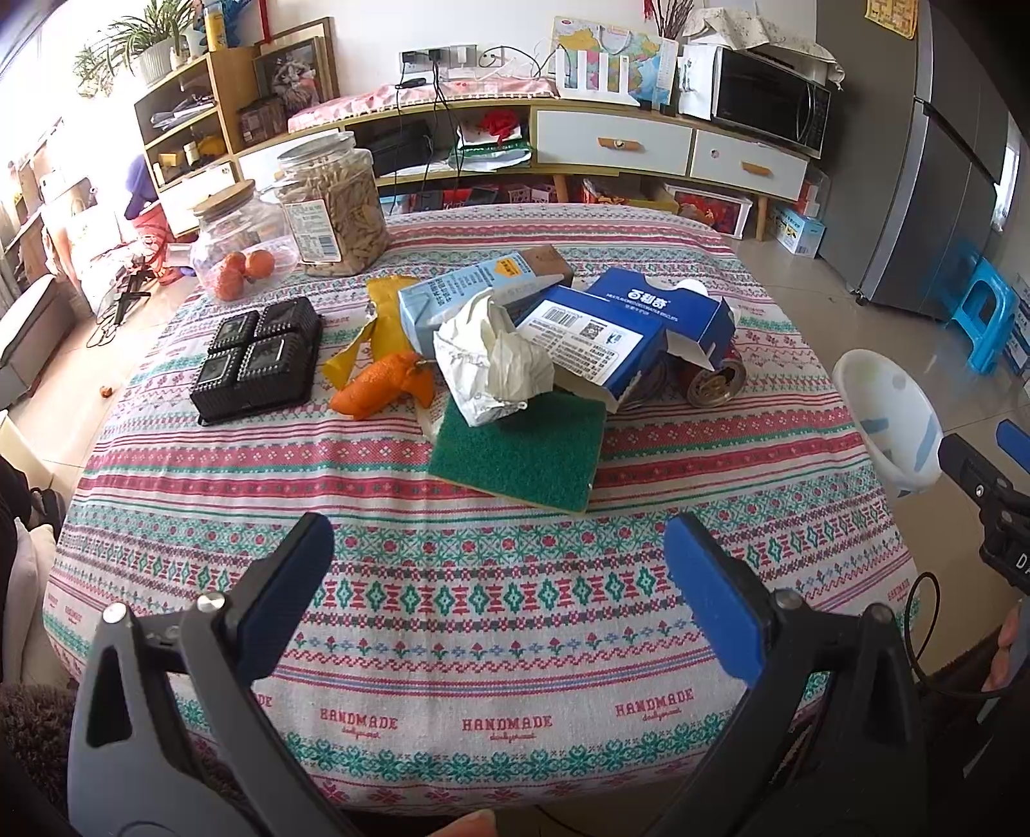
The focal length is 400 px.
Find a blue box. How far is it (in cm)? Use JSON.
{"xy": [699, 326], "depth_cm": 22.1}
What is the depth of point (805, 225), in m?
1.015
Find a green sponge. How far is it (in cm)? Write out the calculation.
Pixel: (541, 454)
Opposite edges: (442, 422), (597, 460)
Apparent size = sqrt((597 - 442)^2 + (460 - 422)^2) = 160 px
Real size ≈ 8.6 cm
Depth = focal length * real size / apparent size = 400 * 8.6 / 160 = 21.5 cm
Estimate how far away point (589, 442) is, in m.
0.196
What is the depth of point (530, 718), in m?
0.140
